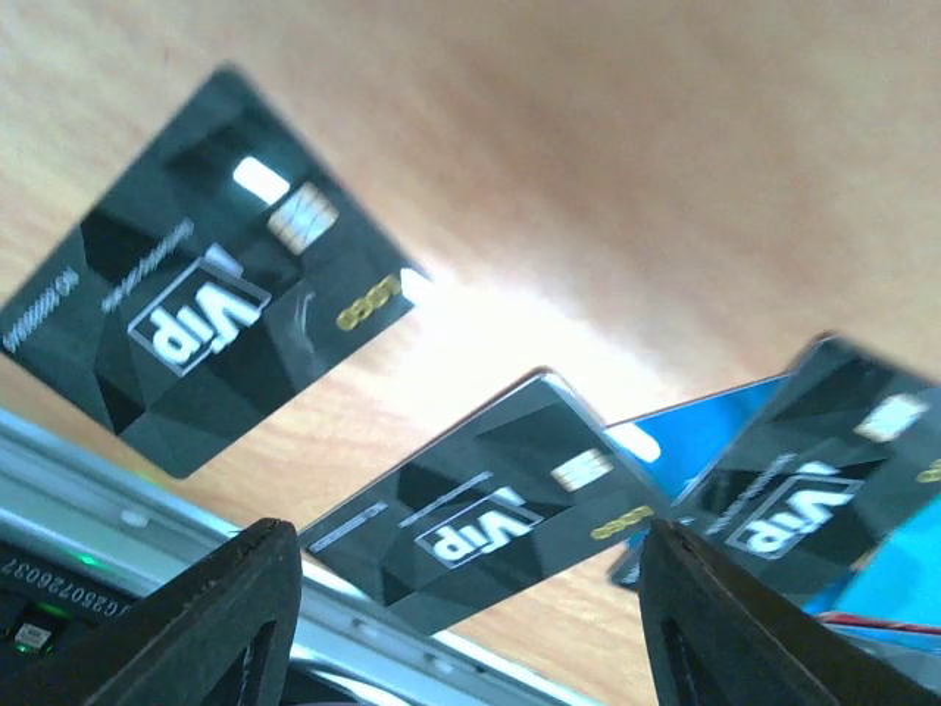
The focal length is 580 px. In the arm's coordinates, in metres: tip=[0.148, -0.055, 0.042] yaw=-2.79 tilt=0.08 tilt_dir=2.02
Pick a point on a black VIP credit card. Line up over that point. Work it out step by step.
Black VIP credit card: pixel (224, 275)
Where the gripper would land: (470, 410)
Gap right in the picture ≈ -0.049 m
Gap up in the picture ≈ 0.033 m
Picture right, in the arm's axes = (cos(yaw), sin(yaw)) = (cos(-2.79), sin(-2.79)) = (-0.939, -0.344)
Picture up, in the arm's axes = (-sin(yaw), cos(yaw)) = (0.344, -0.939)
Move = gap right × picture right + gap up × picture up = -0.049 × (-0.939, -0.344) + 0.033 × (0.344, -0.939) = (0.057, -0.014) m
Goal = tip + move = (0.148, -0.055) + (0.057, -0.014) = (0.205, -0.069) m
Length of the move = √(0.057² + (-0.014)²) = 0.059 m
Lined up before moving (within 0.02 m)? 0.059 ≥ 0.02, so no
